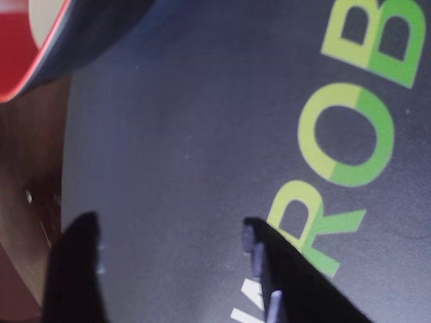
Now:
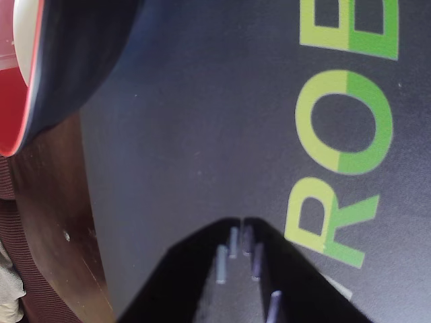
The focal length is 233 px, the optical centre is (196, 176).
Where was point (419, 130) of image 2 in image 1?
moved
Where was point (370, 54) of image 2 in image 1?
moved
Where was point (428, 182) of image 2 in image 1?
moved
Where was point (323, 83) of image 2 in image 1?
moved
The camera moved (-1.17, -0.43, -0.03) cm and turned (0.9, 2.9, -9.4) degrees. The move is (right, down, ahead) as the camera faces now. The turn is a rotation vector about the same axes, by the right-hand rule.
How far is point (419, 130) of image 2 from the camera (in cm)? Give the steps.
Match in image 1: it moved, so can't triangulate
Estimated depth: about 8.2 cm
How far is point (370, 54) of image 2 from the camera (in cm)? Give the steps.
Match in image 1: it moved, so can't triangulate
Estimated depth: about 8.4 cm
